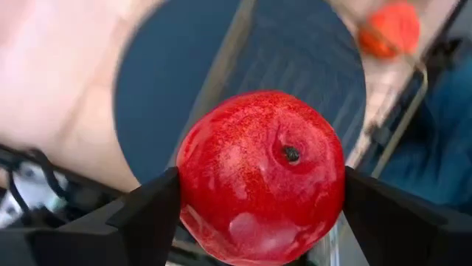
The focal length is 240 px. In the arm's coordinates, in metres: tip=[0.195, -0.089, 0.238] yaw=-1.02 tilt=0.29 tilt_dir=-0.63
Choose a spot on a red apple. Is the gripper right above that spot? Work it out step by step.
Red apple: pixel (261, 161)
Where the gripper would land: (259, 177)
Offset right in the picture ≈ -0.007 m
Offset up in the picture ≈ 0.015 m
Picture right, in the arm's axes = (cos(yaw), sin(yaw)) = (cos(-1.02), sin(-1.02)) = (0.523, -0.852)
Picture up, in the arm's axes = (-sin(yaw), cos(yaw)) = (0.852, 0.523)
Move = offset right * picture right + offset up * picture up = -0.007 * (0.523, -0.852) + 0.015 * (0.852, 0.523) = (0.009, 0.014) m
Goal = tip + move = (0.195, -0.089) + (0.009, 0.014) = (0.204, -0.075) m
Length of the move = sqrt(0.009^2 + 0.014^2) = 0.017 m
Lined up (within 0.02 m)? 0.017 < 0.02, so yes
